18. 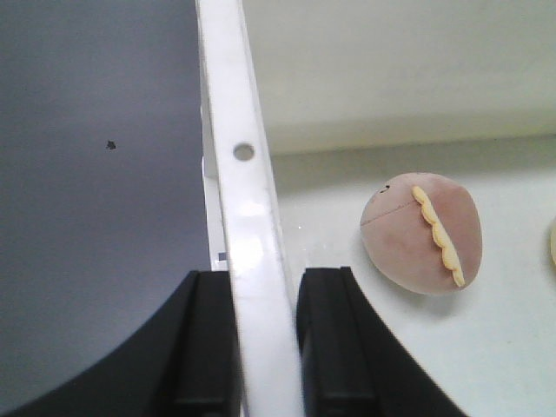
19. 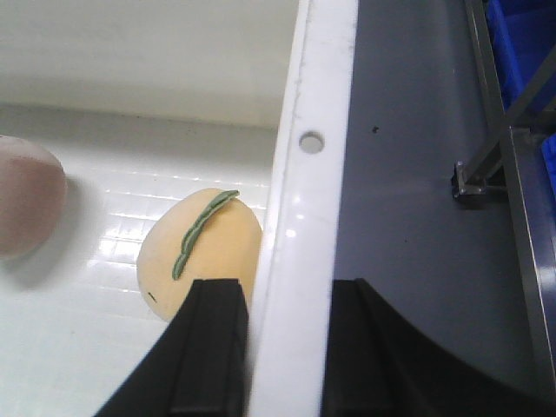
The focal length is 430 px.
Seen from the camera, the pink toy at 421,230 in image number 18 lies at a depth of 11.2 inches.
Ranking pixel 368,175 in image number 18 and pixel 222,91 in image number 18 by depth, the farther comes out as pixel 368,175 in image number 18.
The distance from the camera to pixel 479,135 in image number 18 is 15.8 inches.
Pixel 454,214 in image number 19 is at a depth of 47.2 inches.
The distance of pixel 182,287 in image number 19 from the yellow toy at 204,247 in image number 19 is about 1.0 inches.
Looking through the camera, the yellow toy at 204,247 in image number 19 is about 10.0 inches away.
